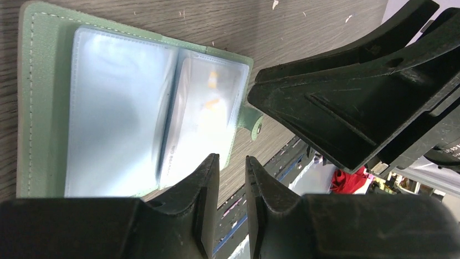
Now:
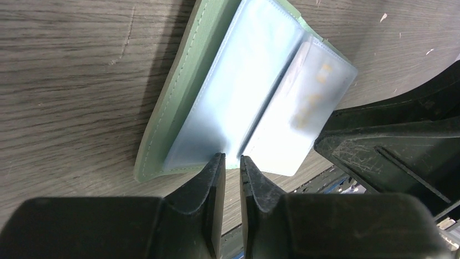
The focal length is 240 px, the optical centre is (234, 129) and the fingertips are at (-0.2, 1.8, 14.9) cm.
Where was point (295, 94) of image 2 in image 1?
[192, 106]
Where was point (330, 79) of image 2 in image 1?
[221, 83]
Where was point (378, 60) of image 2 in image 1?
[289, 43]
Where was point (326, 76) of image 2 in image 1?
[216, 82]
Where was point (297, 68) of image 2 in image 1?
[186, 84]
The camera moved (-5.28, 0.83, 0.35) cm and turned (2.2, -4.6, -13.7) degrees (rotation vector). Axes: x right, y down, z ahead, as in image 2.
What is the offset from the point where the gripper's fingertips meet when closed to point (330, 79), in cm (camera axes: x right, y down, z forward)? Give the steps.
Match in image 1: (221, 83)
Lens distortion: small
Without the rotation = (221, 83) rotated by (-2.2, 4.6, 13.7) degrees = (250, 93)
Parallax in x = 250 - 330 = -80 px
Pixels from centre = 250 - 234 = 16 px
Depth = (focal length * move right - pixels from centre * move ahead) / parallax = (240 * (-5.28) - 16 * 0.35) / (-80) = (-1267.2 - 5.6) / (-80) = -1272.8 / (-80) = 15.9 cm
Right of the camera = (x - centre x) * depth / focal length = (330 - 234) * 15.9 / 240 = 6.4 cm
Down from the camera = (y - centre y) * depth / focal length = (79 - 129) * 15.9 / 240 = -3.3 cm
From the fingertips = (right, down, depth) - fingertips = (6.4, -3.3, 15.9) - (-0.2, 1.8, 14.9) = (6.6, -5.1, 1.0) cm
Would the fingertips close on that exact spot? no
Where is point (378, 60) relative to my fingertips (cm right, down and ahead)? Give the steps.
Match in image 1: (289, 43)
Lens distortion: small
Without the rotation = (289, 43) rotated by (-2.2, 4.6, 13.7) degrees = (327, 69)
Parallax in x = 327 - 378 = -51 px
Pixels from centre = 327 - 234 = 93 px
Depth = (focal length * move right - pixels from centre * move ahead) / parallax = (240 * (-5.28) - 93 * 0.35) / (-51) = (-1267.2 - 32.55) / (-51) = -1299.75 / (-51) = 25.5 cm
Right of the camera: about 15.5 cm
Down from the camera: about -7.4 cm
From the fingertips = (right, down, depth) - fingertips = (15.5, -7.4, 25.5) - (-0.2, 1.8, 14.9) = (15.7, -9.2, 10.6) cm
Would the fingertips close on that exact spot? no
